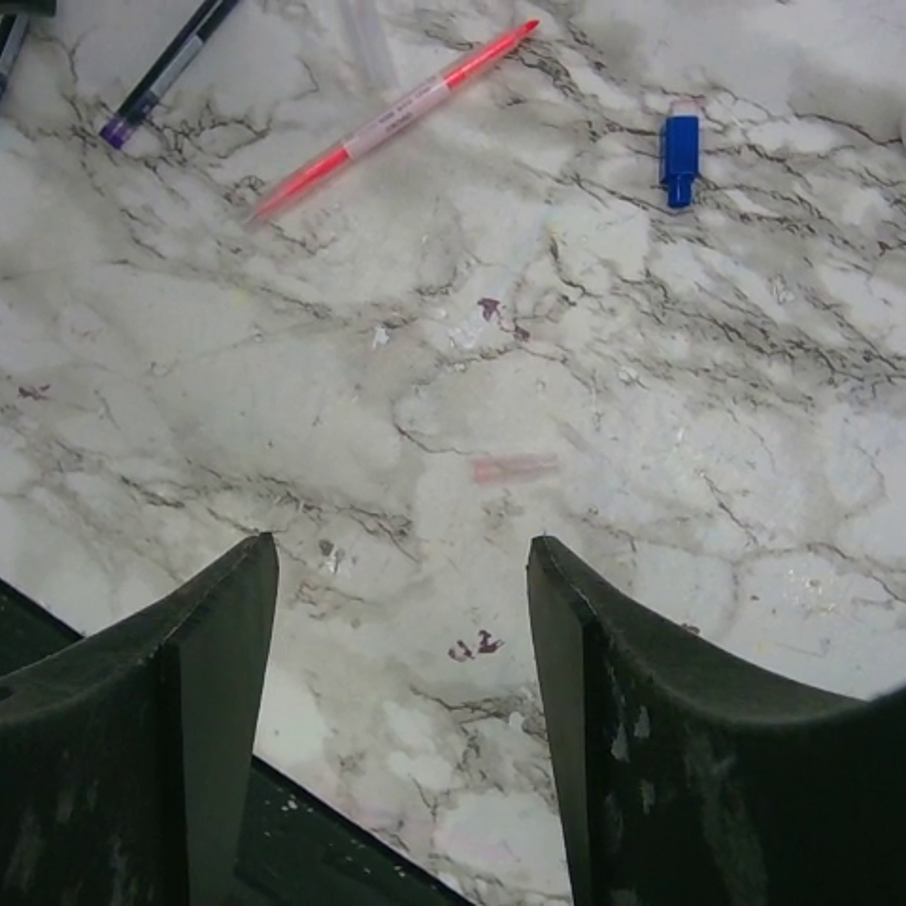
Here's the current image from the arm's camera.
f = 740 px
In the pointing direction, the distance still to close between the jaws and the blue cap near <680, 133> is 199 mm.
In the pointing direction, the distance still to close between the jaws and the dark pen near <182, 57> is 249 mm.
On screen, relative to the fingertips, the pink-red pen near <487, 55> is higher.
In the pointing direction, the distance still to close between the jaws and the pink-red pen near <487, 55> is 235 mm.
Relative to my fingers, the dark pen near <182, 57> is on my left.
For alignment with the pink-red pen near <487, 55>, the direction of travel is right.
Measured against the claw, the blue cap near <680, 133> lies right.
